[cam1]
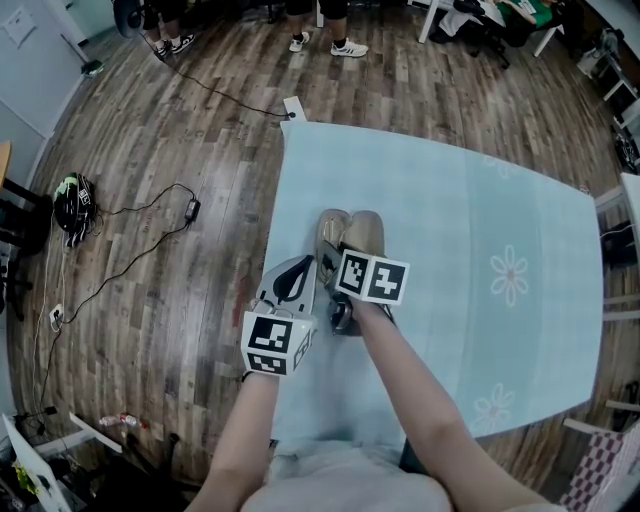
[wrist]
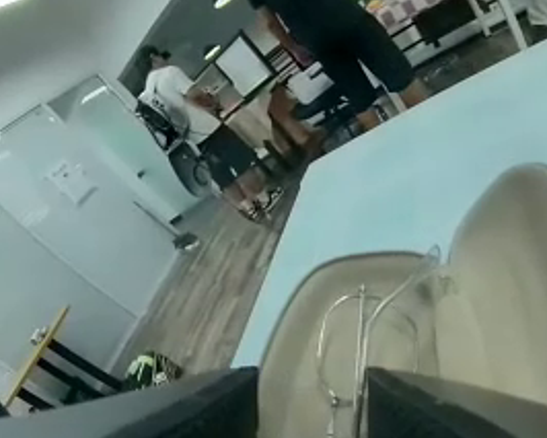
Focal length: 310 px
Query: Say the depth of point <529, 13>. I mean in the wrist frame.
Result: 1.33 meters
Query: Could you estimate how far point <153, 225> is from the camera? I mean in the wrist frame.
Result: 3.46 meters
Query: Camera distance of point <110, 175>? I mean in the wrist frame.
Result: 3.27 meters
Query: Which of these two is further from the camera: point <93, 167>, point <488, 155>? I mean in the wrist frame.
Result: Point <93, 167>
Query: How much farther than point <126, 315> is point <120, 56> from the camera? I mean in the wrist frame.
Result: 0.48 meters
